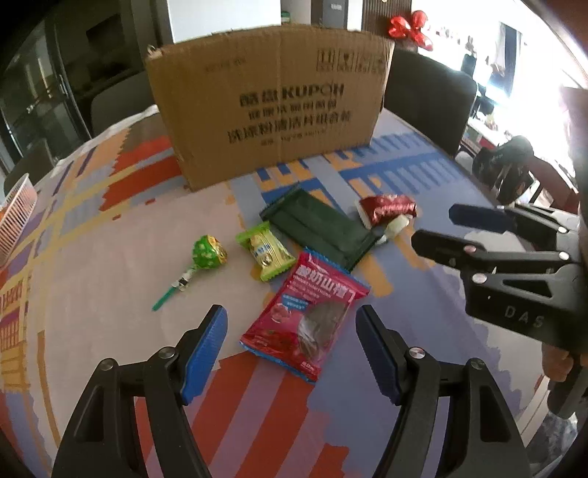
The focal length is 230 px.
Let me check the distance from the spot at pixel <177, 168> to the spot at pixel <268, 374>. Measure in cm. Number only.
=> 25.6
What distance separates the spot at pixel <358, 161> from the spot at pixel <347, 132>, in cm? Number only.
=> 3.8
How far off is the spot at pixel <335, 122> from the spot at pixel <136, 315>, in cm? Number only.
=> 26.7
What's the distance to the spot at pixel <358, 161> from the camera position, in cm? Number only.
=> 24.6
